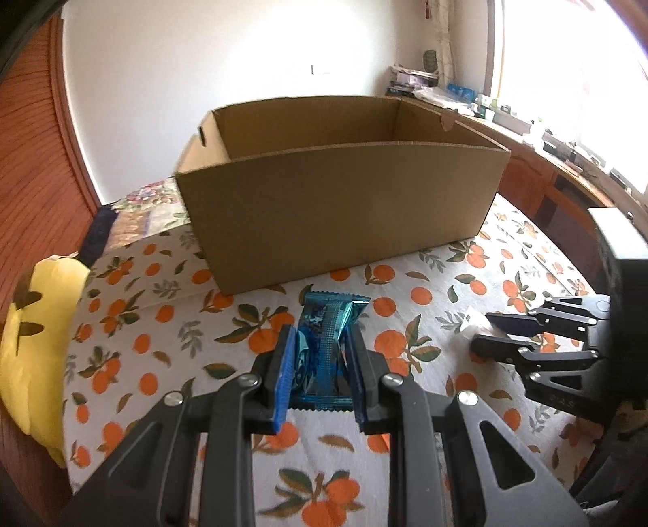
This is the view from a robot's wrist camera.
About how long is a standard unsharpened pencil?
About 19 centimetres

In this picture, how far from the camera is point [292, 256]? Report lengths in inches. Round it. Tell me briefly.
The depth is 8 inches.

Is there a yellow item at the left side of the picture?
Yes, there is a yellow item with dark markings on the left.

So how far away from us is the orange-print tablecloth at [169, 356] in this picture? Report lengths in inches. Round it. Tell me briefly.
Roughly 7 inches from the viewpoint.

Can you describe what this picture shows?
A black robot gripper holds a shiny blue packet over a table with a patterned cloth, with an open cardboard box behind it.

